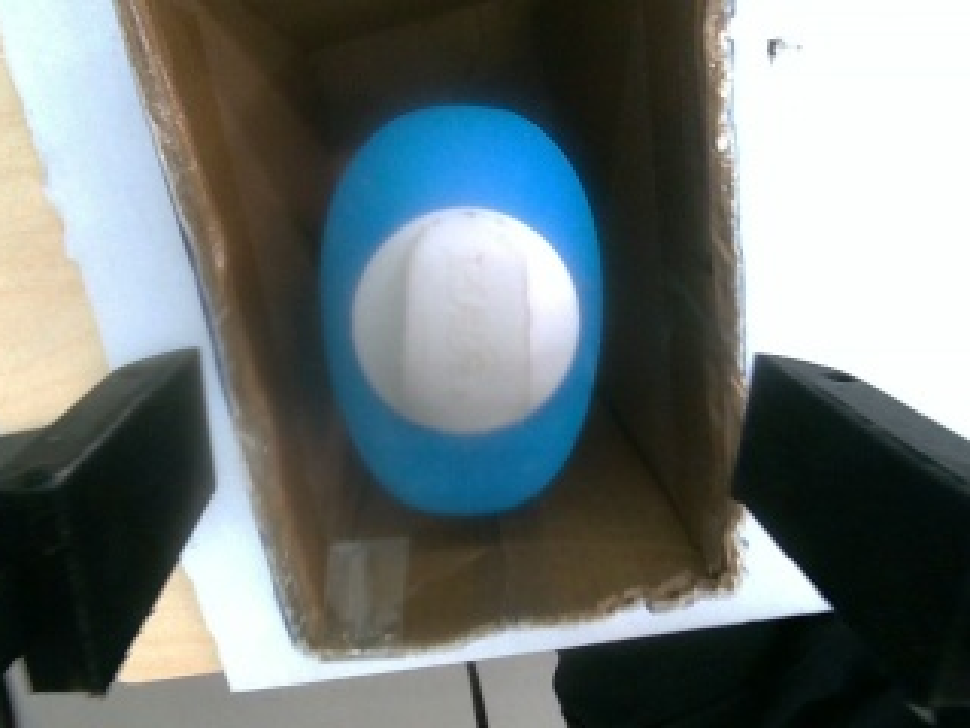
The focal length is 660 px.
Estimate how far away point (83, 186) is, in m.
0.286
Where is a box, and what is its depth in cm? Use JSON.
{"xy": [247, 365], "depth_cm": 13.0}
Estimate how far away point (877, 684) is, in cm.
34.7
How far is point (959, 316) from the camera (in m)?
0.275
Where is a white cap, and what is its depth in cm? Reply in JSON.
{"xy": [465, 320], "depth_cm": 8.8}
